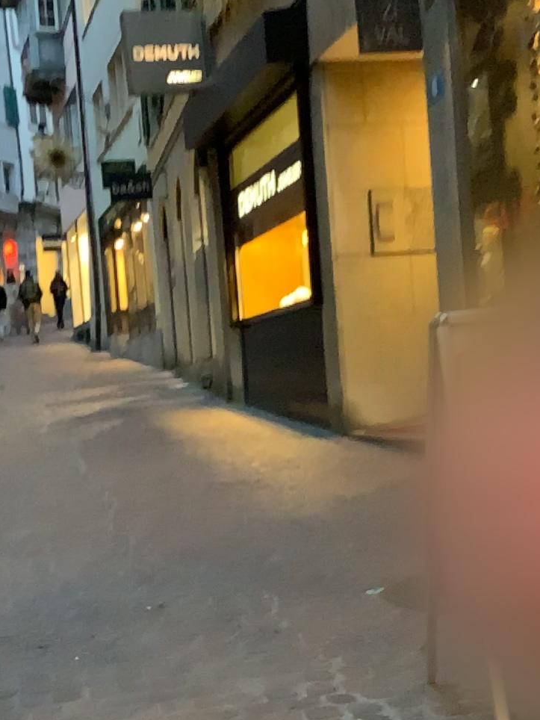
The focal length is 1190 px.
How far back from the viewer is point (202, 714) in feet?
11.1

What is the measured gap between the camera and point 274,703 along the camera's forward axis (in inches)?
136

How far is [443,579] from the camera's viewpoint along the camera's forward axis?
4.62 m

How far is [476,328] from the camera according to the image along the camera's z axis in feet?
10.1

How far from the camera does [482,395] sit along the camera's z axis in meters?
3.10
